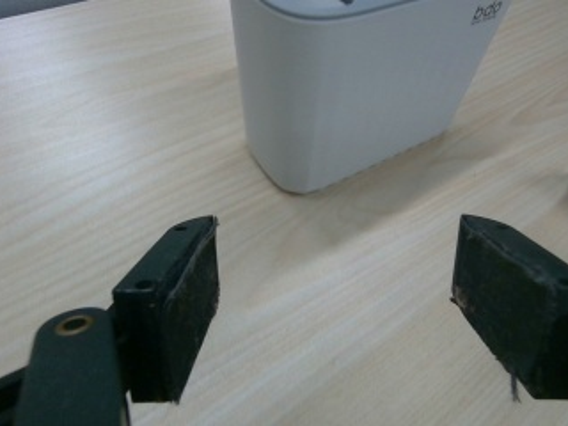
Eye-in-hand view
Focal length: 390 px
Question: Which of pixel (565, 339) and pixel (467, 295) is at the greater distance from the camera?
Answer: pixel (467, 295)

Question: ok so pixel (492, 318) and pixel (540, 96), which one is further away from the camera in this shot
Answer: pixel (540, 96)

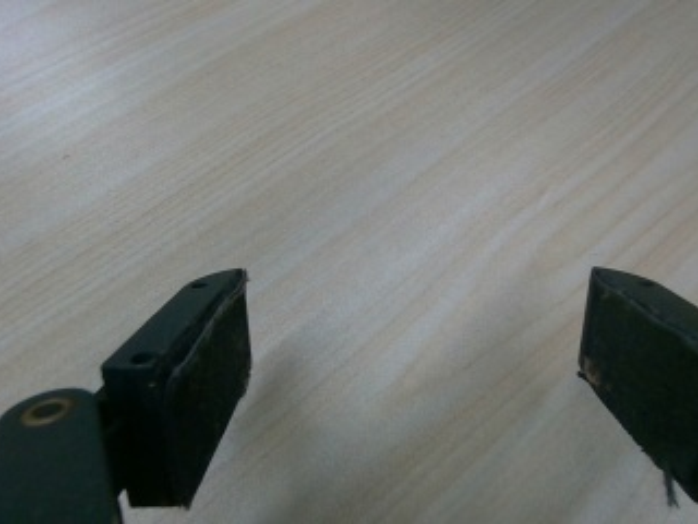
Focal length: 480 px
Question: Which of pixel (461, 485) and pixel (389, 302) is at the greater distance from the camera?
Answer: pixel (389, 302)

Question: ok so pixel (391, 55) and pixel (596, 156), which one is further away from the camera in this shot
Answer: pixel (391, 55)

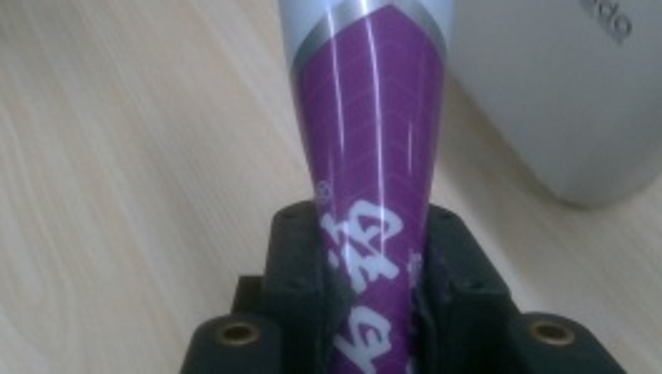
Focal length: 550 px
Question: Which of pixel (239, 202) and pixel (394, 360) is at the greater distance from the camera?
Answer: pixel (239, 202)

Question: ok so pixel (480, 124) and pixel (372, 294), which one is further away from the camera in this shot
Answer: pixel (480, 124)

